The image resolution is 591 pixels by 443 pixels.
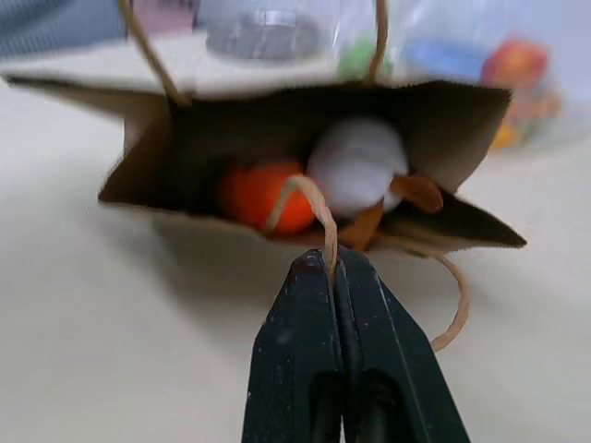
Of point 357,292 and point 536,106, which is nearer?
point 357,292

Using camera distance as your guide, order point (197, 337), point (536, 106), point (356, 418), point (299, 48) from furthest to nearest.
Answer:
point (299, 48), point (536, 106), point (197, 337), point (356, 418)

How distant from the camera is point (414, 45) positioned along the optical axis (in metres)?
0.46

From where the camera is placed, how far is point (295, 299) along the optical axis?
69 millimetres

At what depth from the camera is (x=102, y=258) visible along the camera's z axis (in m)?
0.24

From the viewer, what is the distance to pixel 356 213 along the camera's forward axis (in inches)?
7.96

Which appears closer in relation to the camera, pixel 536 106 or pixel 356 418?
pixel 356 418

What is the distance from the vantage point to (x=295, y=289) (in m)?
0.07

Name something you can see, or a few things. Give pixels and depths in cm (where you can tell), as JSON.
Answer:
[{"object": "white egg", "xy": [356, 169], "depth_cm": 19.5}, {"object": "orange carrot", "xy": [259, 197]}]

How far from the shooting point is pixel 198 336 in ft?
0.65

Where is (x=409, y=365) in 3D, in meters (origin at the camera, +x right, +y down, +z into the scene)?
(0.019, 0.023, 0.058)

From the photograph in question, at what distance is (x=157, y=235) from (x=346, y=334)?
0.21 meters

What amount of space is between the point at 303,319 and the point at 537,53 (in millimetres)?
471

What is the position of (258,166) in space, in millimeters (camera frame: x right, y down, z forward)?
(-19, -31, 210)

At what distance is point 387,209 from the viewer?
206 mm

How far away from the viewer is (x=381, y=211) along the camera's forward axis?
0.20 m

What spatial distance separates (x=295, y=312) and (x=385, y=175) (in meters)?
0.14

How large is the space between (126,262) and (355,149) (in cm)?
16.1
